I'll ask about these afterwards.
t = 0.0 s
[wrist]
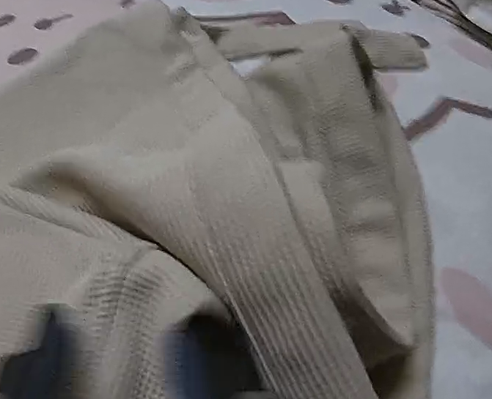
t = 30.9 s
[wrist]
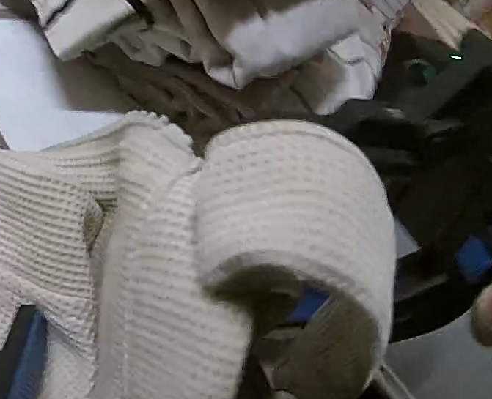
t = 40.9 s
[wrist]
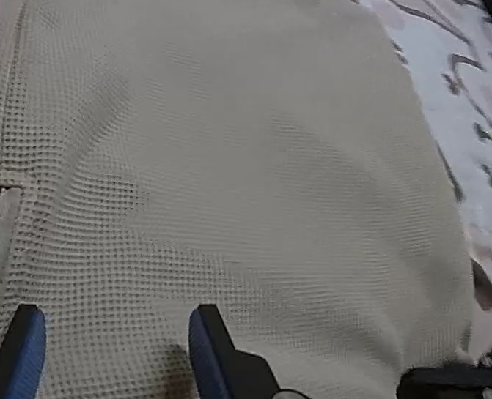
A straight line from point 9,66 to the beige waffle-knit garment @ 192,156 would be 7.3 centimeters long.
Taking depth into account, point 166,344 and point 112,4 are 13.5 centimeters apart.
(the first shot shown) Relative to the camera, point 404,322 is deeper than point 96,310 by 4.2 centimeters.
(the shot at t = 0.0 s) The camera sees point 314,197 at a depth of 13.5 centimeters.
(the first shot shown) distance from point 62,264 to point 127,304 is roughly 2.9 centimeters
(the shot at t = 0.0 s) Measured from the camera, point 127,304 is 12.2 centimeters away.
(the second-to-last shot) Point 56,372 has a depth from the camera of 10.6 centimeters.
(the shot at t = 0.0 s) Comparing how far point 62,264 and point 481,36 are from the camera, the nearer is point 62,264.
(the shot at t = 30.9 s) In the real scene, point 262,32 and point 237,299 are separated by 12.6 centimeters, point to point.
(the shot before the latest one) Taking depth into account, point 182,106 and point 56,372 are 15.7 centimeters apart.
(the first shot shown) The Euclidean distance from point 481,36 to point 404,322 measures 29.1 centimeters.
